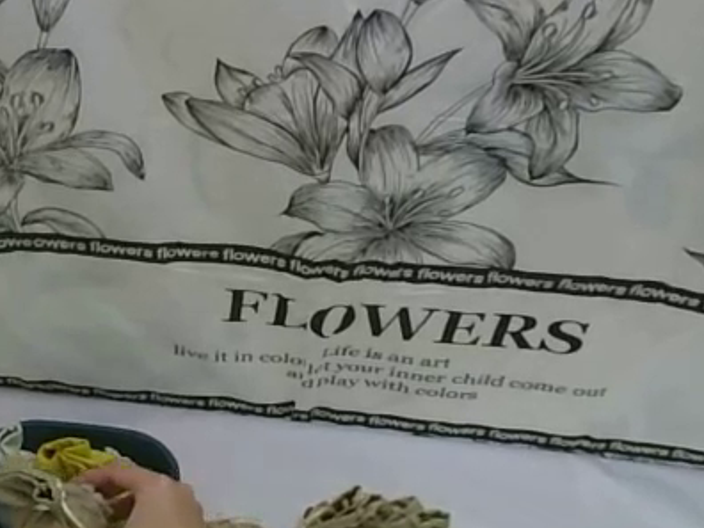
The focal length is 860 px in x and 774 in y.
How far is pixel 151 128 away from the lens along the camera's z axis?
23.61 inches

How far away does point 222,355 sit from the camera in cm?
75.5

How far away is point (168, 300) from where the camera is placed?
27.82 inches

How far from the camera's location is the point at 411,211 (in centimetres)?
66.3

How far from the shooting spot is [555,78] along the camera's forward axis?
602 mm

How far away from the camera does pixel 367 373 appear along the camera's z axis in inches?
30.97

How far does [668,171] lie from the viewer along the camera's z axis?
659mm

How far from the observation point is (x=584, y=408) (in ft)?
2.709
